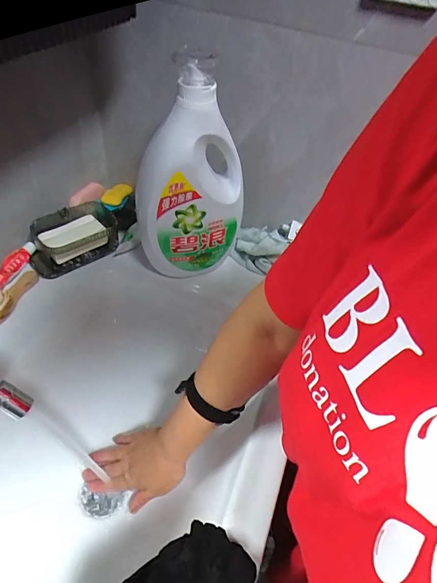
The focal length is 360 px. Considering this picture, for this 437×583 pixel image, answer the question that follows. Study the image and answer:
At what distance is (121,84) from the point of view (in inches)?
21.21

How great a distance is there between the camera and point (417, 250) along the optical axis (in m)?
0.189

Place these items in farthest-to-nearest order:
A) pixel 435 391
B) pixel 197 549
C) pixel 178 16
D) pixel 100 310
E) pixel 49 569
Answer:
pixel 100 310, pixel 178 16, pixel 49 569, pixel 197 549, pixel 435 391

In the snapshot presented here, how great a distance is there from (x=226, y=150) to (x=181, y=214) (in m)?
0.117

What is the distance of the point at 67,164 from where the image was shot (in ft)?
2.265

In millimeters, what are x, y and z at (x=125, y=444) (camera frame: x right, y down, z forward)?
(-137, 226, 534)

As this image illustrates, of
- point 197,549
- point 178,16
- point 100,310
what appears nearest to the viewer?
point 197,549

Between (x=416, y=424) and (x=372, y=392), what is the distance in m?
0.024

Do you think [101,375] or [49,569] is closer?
[49,569]

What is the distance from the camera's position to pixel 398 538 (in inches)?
6.71

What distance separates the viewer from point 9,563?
45.2 centimetres

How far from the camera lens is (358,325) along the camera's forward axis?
0.206m

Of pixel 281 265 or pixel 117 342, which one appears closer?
pixel 281 265

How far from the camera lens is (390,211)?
0.684 feet

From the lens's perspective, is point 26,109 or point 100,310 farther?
point 100,310

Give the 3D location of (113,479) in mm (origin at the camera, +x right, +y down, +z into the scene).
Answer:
(-150, 268, 516)

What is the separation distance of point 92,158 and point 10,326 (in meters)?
0.364

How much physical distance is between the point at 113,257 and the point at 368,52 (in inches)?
19.70

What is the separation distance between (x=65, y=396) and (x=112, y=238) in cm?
28.0

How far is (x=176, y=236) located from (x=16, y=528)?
0.455 metres

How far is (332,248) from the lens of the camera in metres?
0.261

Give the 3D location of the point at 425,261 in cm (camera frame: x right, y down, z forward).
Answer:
(10.4, -1.5, 18.3)

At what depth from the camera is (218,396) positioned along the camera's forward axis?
420mm
